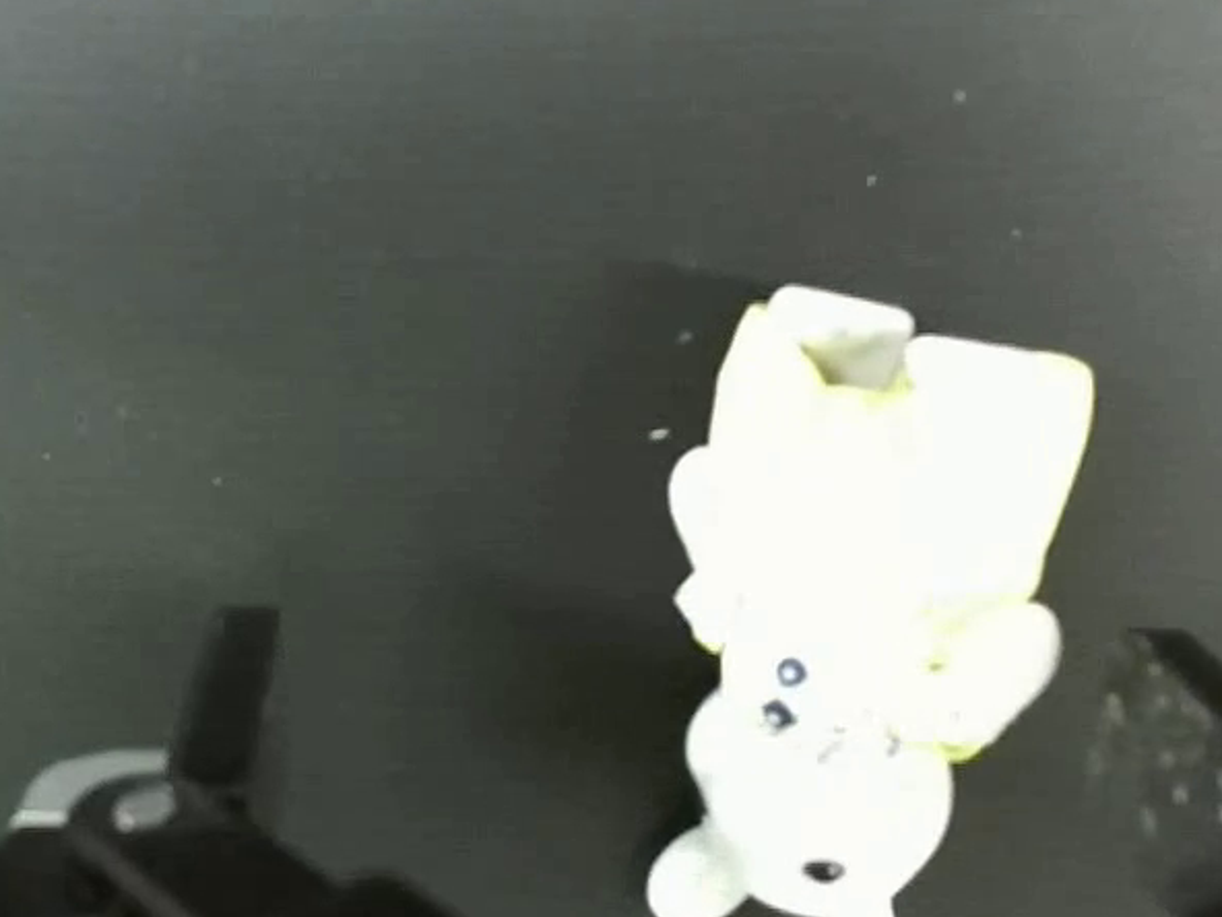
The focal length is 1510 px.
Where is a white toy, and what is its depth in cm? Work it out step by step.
Pixel: (876, 480)
Opposite edges: (693, 629), (1051, 677)
Apparent span = sqrt((1051 - 693)^2 + (677 - 629)^2) = 361 px
Real span ≈ 4.3 cm
Depth = focal length * real span / apparent span = 1510 * 4.3 / 361 = 18.0 cm
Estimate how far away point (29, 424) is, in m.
0.201
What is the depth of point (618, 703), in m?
0.212
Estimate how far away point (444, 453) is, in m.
0.198
